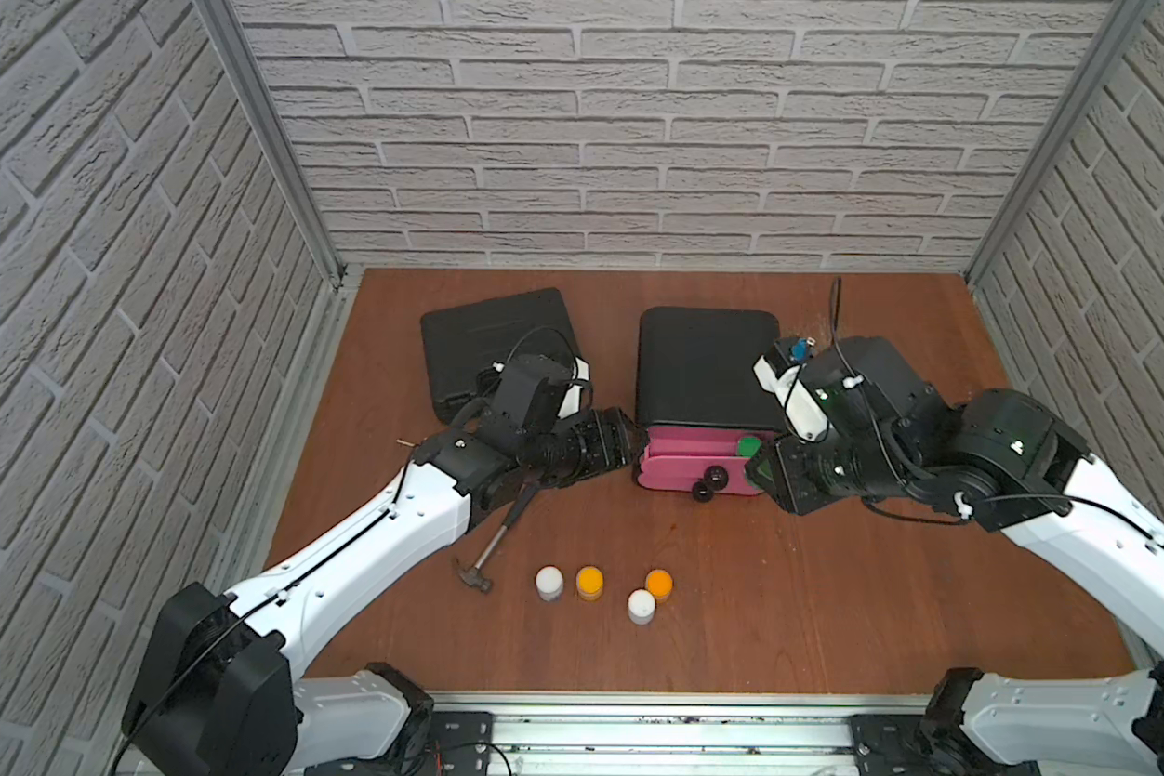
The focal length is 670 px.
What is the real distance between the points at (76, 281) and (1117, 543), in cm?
90.1
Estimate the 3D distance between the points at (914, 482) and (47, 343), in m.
0.771
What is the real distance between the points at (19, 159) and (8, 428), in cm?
24.1
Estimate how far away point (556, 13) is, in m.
0.905
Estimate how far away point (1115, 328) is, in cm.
91.5
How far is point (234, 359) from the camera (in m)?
0.960
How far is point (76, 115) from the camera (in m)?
0.668
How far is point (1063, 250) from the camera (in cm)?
102.9
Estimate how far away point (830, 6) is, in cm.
89.8
